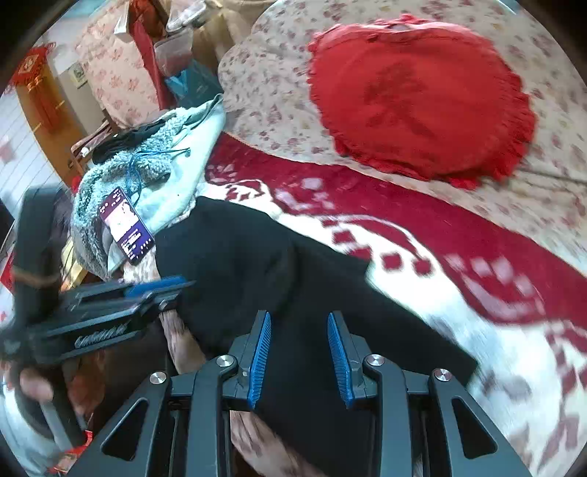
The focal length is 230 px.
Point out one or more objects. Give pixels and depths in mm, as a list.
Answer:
- bed cover [422,228]: 216 mm
- pants [257,264]: 215 mm

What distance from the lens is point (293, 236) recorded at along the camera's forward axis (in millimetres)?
233

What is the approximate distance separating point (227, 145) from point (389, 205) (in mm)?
432

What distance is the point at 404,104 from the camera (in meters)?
0.255

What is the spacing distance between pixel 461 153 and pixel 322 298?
31.5 centimetres

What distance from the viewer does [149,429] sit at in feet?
0.136

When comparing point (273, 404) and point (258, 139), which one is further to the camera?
point (258, 139)

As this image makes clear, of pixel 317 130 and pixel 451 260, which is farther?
pixel 317 130

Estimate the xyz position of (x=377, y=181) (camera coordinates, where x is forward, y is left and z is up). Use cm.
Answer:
(29.2, -11.7, 11.1)

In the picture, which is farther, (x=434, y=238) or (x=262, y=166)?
(x=262, y=166)

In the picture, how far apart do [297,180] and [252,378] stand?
12.02 inches

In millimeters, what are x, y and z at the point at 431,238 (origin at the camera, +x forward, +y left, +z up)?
(204, -142, 23)

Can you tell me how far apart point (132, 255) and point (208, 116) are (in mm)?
422

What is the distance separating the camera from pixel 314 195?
0.984 feet

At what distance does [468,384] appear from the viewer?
0.106 meters

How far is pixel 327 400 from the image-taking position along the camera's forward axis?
13.5 cm

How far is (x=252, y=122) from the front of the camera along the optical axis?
0.561 metres

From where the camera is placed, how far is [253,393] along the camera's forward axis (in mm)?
69
